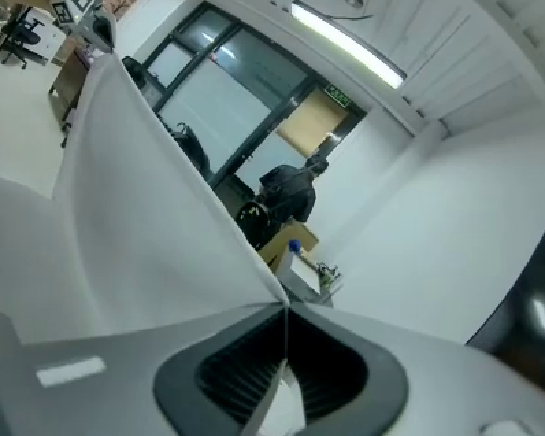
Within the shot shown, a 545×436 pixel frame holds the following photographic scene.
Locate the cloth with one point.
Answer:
(144, 209)

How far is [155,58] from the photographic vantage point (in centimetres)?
277.0

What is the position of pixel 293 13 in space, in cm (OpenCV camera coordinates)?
(15.5, -181.2, 133.4)

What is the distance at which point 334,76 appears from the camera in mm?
2241

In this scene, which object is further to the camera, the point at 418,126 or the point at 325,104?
the point at 325,104

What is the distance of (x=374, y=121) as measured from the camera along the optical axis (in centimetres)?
213.1

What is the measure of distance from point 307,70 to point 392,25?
4.672 feet

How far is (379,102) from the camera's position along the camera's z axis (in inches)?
79.61

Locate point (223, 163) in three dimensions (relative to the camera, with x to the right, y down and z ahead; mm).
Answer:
(-692, -756, 2826)

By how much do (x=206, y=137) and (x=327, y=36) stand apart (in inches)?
82.07

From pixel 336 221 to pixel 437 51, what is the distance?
192.7 cm

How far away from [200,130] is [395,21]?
2714 mm

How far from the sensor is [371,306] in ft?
3.440

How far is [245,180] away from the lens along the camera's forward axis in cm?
281.8

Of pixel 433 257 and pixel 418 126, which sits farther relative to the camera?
pixel 418 126

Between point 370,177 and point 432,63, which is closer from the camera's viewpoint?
point 432,63

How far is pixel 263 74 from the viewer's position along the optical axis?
257.0 centimetres

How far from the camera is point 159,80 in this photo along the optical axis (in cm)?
280.7
